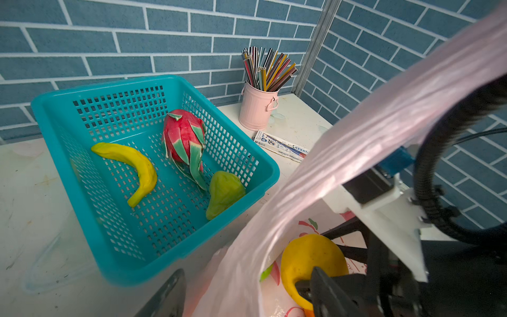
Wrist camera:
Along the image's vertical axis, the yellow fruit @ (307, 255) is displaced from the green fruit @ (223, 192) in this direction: down.
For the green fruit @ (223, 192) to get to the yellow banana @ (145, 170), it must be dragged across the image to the left.
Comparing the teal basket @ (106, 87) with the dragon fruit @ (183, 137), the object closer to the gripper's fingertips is the dragon fruit.
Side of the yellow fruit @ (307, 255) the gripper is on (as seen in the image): left
